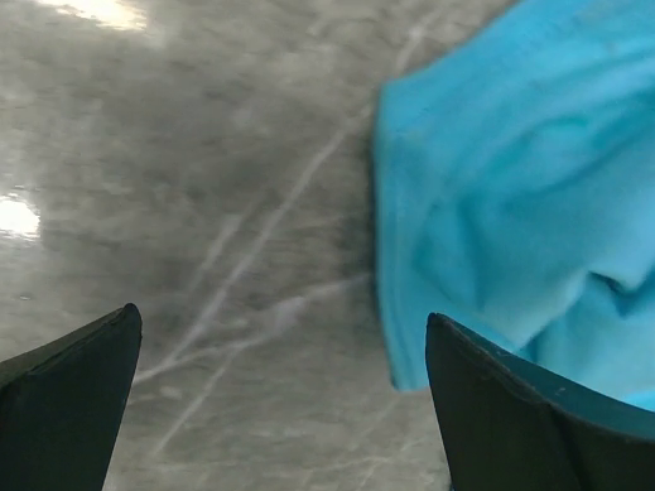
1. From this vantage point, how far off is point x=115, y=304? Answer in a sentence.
Point x=115, y=304 sits about 17.4 cm away.
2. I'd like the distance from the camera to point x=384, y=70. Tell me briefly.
Looks like 18.3 cm.
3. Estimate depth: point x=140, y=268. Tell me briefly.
Close to 17.4 cm.
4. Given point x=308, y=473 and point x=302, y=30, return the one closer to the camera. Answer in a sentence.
I'd say point x=302, y=30.
